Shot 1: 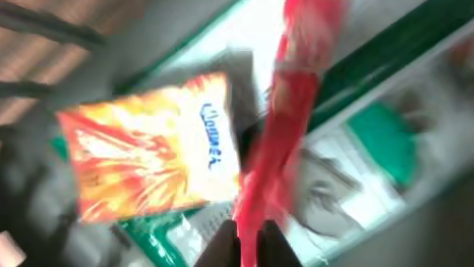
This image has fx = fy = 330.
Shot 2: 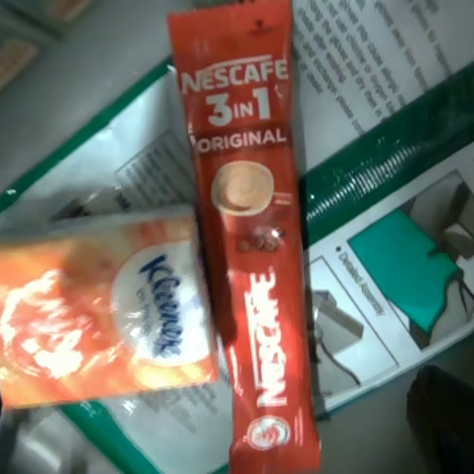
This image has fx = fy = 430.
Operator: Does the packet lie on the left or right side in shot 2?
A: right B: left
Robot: B
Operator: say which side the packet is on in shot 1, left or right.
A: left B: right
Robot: A
